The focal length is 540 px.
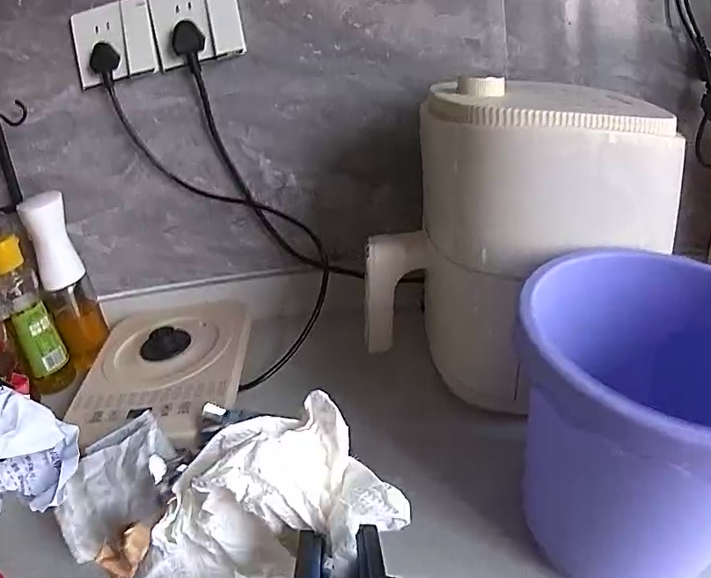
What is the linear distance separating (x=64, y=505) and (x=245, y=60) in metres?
0.442

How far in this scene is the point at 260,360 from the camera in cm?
54.8

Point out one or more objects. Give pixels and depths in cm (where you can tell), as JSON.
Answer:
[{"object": "cream air fryer", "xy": [544, 223], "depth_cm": 35.3}, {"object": "crumpled white tissue", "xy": [271, 496], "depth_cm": 12.2}, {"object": "purple bucket", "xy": [667, 408]}]

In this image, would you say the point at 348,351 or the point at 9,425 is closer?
the point at 9,425

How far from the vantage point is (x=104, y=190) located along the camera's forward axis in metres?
0.561

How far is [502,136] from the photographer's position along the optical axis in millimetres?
336

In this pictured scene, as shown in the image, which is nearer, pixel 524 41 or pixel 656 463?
pixel 656 463

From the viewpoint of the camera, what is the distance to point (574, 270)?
33.2 centimetres

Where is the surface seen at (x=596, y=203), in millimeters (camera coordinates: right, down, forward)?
(163, -64, 343)

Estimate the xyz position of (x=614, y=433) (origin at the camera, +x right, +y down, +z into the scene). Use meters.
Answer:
(0.113, 0.058, 0.208)

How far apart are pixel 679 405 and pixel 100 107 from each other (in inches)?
24.11

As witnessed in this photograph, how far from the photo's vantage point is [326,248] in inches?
24.05

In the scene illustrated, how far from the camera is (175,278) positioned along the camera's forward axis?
61.9 centimetres

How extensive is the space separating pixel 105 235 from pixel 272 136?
0.746 ft

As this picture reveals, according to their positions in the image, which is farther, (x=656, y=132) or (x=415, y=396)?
(x=415, y=396)

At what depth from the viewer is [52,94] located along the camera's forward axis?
502mm

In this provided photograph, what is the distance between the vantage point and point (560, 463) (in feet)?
0.854

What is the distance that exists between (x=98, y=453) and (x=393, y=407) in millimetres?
254
